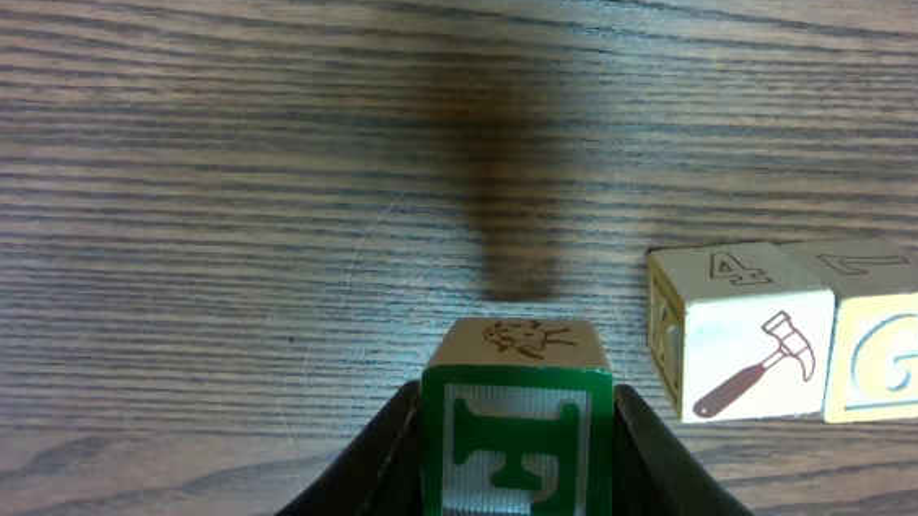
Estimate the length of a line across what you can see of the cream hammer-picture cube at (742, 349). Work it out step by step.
True span ≈ 4.0 cm
Endpoints: (735, 244), (748, 418)
Apparent span = √((748 - 735)² + (418 - 244)²) = 174 px
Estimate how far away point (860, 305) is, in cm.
10.4
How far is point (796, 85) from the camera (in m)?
0.120
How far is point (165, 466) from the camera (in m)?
0.149
